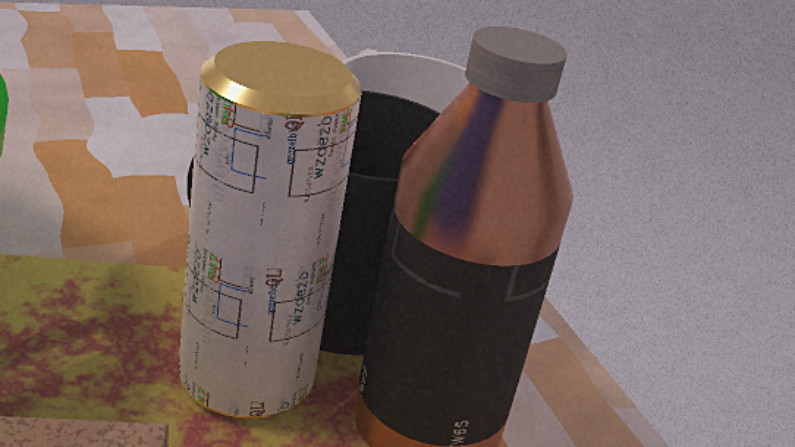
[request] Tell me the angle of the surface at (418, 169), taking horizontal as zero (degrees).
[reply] 62 degrees.
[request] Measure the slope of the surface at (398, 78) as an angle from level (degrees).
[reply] 88 degrees.
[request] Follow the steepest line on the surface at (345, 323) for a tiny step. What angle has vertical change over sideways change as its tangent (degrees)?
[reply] 89 degrees.
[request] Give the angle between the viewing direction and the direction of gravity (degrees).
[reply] 59 degrees.
